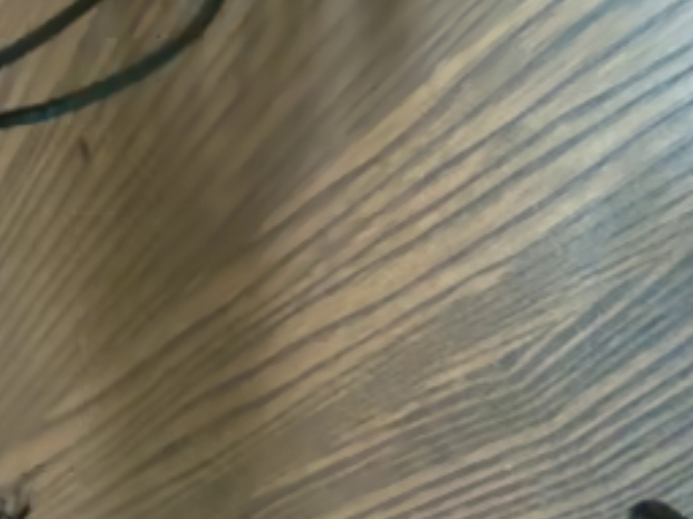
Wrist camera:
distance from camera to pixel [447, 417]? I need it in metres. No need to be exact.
Approximately 0.25 meters.

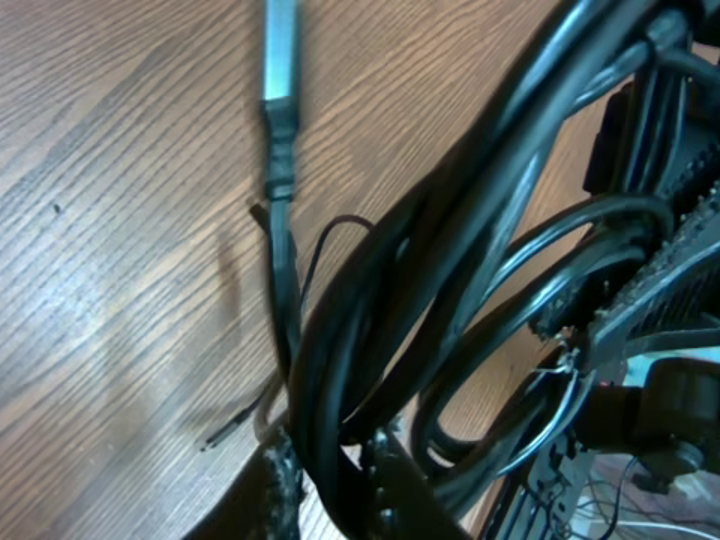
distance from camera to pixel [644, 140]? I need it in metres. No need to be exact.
Approximately 0.13 meters.

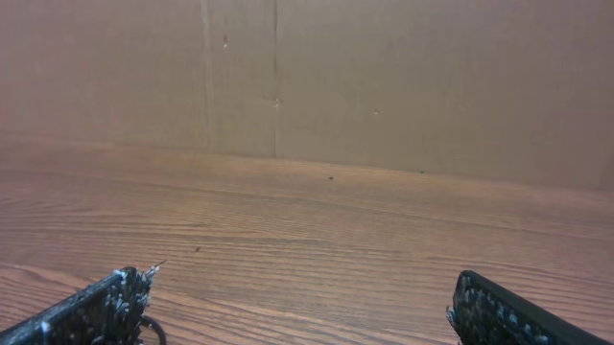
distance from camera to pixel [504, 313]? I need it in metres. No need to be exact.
Approximately 0.07 meters.

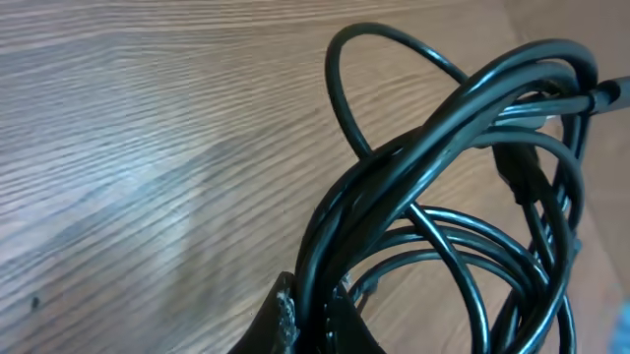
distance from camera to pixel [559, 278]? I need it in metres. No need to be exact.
Approximately 0.11 meters.

